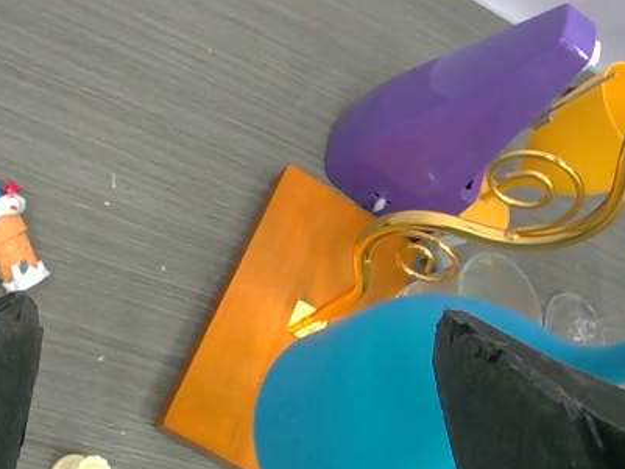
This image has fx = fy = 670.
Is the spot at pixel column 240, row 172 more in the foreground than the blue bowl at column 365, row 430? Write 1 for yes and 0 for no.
0

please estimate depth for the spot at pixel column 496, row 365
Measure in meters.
0.116 metres

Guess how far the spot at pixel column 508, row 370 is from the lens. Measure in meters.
0.111 metres

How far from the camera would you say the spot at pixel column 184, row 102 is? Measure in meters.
0.492 metres

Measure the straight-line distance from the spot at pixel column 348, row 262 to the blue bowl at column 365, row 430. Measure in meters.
0.290 metres

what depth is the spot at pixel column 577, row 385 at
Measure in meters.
0.101 metres

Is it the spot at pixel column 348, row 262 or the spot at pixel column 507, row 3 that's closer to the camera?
the spot at pixel column 348, row 262

